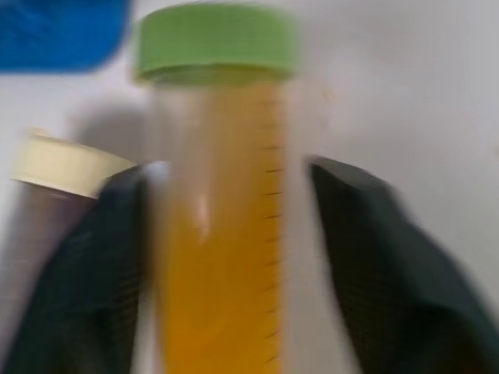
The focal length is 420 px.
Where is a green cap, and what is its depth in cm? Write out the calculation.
Location: (200, 33)
Opposite edges: (215, 2), (216, 64)
Span in pixels = sqrt((216 - 215)^2 + (64 - 2)^2) = 62 px
Physical span: about 1.3 cm
Distance from the camera = focal length * physical span / span in pixels = 420 * 1.3 / 62 = 8.8 cm
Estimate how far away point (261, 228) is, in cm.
9.0
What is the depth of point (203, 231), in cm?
8.7
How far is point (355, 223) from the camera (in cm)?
7.7
